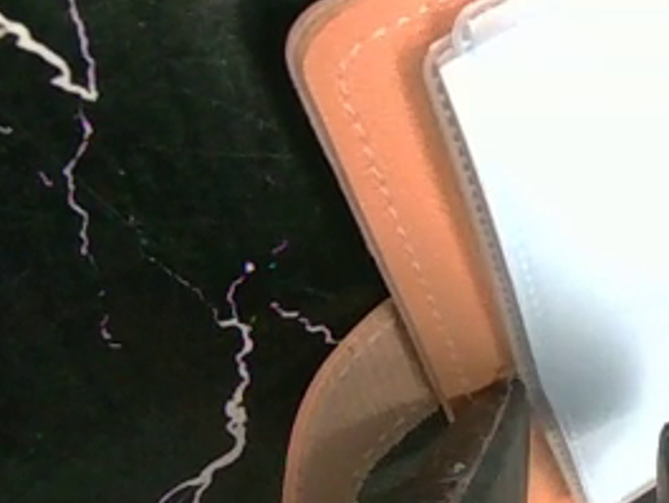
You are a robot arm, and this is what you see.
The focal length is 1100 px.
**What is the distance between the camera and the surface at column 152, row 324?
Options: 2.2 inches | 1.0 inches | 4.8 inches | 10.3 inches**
4.8 inches

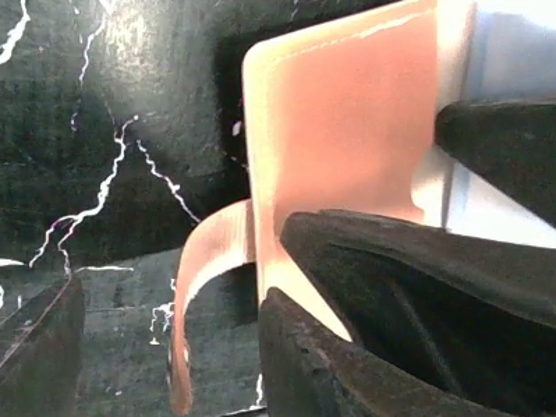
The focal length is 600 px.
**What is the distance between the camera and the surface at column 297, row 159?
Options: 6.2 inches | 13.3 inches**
6.2 inches

